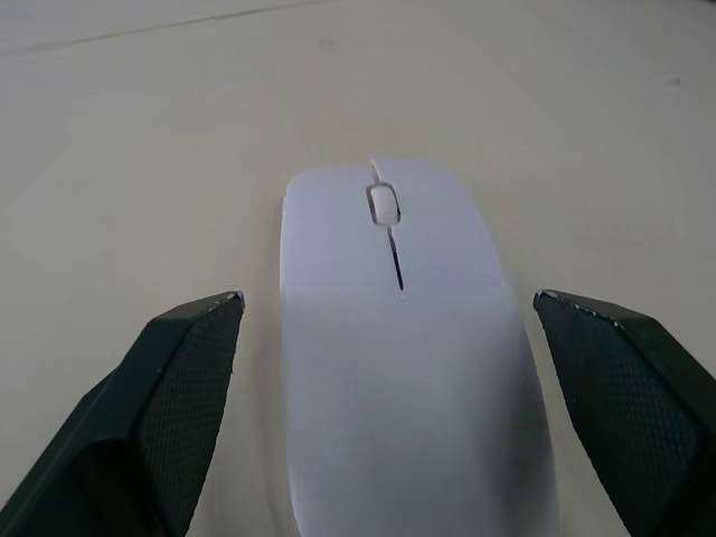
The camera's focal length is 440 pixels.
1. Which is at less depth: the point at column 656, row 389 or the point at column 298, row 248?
the point at column 656, row 389
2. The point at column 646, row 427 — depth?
roughly 6.5 cm
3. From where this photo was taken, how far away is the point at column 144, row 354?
roughly 6.7 cm
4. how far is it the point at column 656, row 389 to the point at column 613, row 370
roughly 0.9 cm
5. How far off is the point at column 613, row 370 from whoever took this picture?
roughly 7.2 cm
